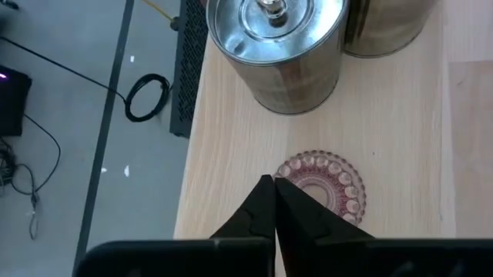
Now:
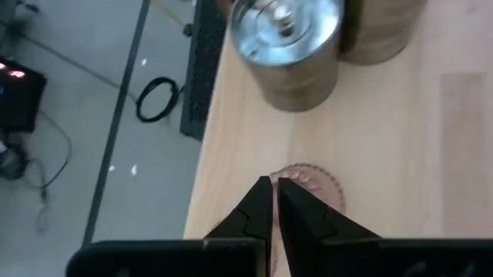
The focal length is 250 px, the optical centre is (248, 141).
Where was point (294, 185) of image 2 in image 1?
on the gripper
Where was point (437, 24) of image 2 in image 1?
[443, 7]
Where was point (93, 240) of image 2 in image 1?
[88, 245]
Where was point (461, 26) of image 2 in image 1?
[471, 8]
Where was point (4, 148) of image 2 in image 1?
out of view
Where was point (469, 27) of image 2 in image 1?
[479, 9]
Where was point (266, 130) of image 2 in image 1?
[259, 136]
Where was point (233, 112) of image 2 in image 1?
[220, 116]
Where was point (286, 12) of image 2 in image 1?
out of view
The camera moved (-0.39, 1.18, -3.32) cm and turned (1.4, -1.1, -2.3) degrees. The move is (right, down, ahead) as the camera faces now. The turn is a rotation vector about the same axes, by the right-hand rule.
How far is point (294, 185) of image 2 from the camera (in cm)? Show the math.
Match in image 1: it moves with the camera, so can't triangulate
Depth ≈ 9.7 cm
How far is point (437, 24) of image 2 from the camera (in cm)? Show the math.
Match in image 1: (443, 7)
Lens distortion: small
Without the rotation = (443, 7) rotated by (-1.4, 1.1, 2.3) degrees = (453, 21)
Disparity in x = 453 - 437 = 16 px
Pixels from centre = 453 - 248 = 205 px
Depth = (focal length * move right - pixels from centre * move ahead) / disparity = (250 * (-0.39) - 205 * (-3.32)) / 16 = (-97.5 - (-680.6)) / 16 = 583.1 / 16 = 36.4 cm
